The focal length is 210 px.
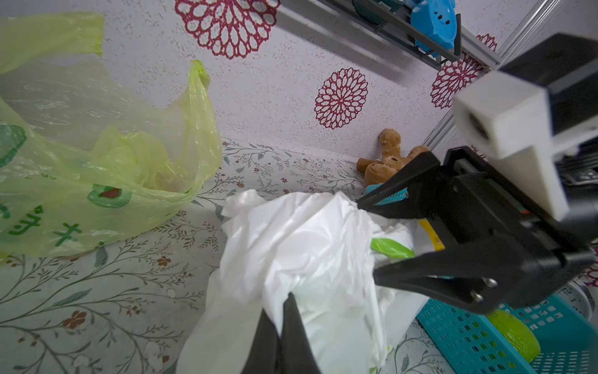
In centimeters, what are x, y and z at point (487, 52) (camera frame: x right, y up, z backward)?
(59.0, 36.0, -60.4)

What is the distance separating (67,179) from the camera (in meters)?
0.17

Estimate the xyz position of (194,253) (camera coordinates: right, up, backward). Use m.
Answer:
(-0.126, -0.089, -0.293)

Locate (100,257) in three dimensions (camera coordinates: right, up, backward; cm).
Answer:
(-22.0, -8.1, -24.9)

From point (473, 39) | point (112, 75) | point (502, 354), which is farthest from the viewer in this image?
point (473, 39)

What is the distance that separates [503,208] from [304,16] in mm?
498

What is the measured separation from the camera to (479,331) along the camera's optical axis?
0.27 metres

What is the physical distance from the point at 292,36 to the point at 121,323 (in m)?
0.56

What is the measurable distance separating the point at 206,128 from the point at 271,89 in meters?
0.35

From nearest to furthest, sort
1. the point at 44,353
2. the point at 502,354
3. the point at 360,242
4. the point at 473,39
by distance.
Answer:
the point at 360,242 < the point at 44,353 < the point at 502,354 < the point at 473,39

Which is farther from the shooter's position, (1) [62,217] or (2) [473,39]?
(2) [473,39]

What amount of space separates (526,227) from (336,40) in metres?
0.53

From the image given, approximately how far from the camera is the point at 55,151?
181 mm

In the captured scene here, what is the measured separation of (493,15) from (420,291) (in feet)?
2.69

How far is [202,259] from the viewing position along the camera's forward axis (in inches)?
11.49

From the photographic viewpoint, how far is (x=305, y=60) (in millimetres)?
517

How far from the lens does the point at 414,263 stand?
0.417 ft

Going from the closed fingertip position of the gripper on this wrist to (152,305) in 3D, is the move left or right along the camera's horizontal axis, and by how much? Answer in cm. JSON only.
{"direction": "left", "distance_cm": 14.7}

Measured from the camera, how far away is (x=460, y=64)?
647mm

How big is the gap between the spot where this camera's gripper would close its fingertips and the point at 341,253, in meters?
0.04

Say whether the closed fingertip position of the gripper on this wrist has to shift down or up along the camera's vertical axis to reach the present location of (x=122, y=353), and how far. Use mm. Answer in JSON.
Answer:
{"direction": "down", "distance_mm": 101}

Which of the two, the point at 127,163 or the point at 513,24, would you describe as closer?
the point at 127,163

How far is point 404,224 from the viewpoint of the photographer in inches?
6.80

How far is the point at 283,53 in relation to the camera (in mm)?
493

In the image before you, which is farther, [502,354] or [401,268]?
[502,354]

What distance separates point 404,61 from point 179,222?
27.03 inches

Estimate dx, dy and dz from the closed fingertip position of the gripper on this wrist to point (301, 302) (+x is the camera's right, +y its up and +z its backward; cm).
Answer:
(0.8, -0.2, -0.4)
